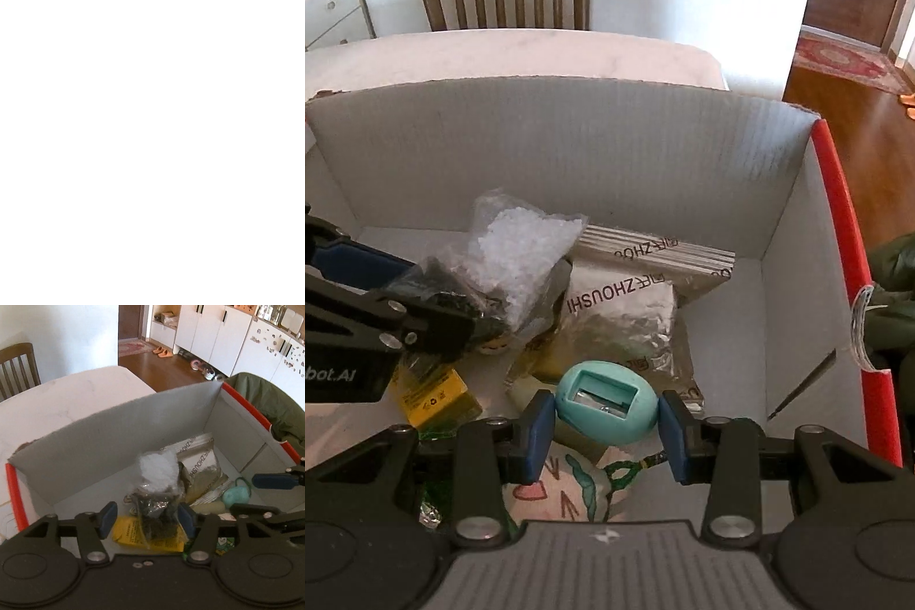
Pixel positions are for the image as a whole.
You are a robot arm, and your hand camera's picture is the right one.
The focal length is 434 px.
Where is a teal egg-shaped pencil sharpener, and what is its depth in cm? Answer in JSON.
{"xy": [608, 403], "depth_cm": 14.3}
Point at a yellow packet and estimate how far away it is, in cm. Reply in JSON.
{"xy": [434, 395], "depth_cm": 17.8}
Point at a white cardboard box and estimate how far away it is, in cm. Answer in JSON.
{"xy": [553, 143], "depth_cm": 20.3}
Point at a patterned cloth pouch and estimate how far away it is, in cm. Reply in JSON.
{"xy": [573, 485], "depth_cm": 15.3}
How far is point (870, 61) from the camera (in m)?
1.981
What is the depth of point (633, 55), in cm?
39.5
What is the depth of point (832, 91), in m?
1.755
